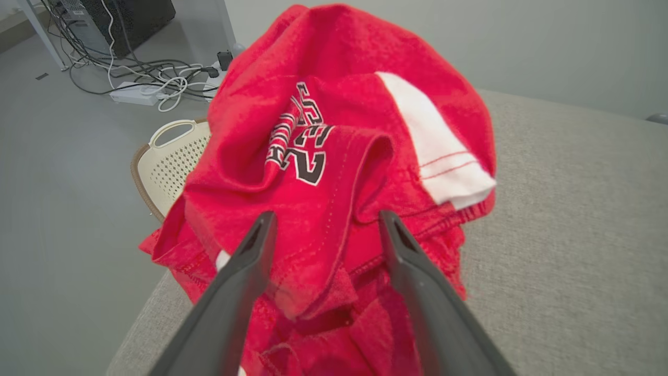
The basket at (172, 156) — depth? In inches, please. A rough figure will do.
Around 25 in.
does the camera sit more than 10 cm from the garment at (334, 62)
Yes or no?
Yes.
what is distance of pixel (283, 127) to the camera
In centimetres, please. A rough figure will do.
Around 12 cm.
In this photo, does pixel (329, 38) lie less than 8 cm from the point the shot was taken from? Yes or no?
No.
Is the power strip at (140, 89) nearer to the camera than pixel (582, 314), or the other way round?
Pixel (582, 314).
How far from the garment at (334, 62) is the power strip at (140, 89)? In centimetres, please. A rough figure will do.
Around 116 cm.
